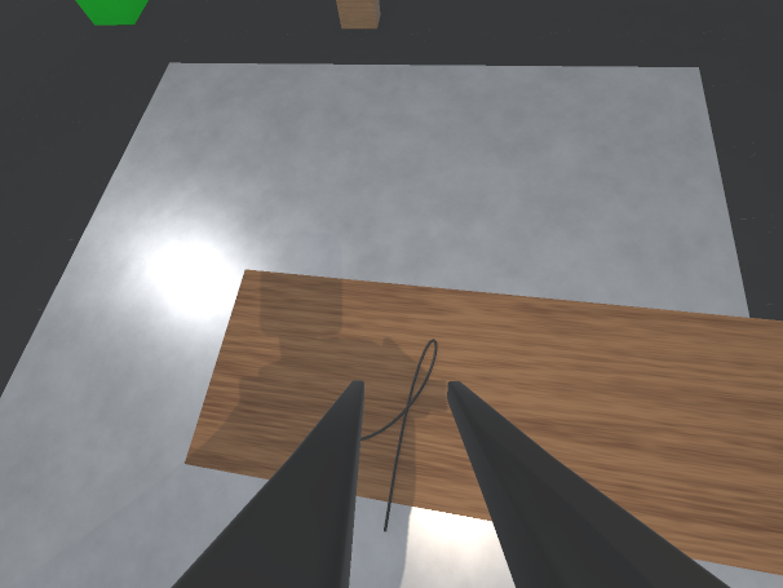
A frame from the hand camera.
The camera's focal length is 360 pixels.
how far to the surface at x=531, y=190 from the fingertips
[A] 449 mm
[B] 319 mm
[A]
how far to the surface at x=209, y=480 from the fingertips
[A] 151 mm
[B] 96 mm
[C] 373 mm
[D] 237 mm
[C]
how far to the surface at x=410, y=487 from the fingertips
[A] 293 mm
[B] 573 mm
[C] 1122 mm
[A]
